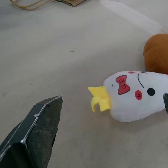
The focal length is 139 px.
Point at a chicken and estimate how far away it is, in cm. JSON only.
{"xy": [140, 94], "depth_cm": 14.5}
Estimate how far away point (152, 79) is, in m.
0.155
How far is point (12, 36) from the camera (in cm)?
26.0
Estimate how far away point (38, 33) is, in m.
0.270
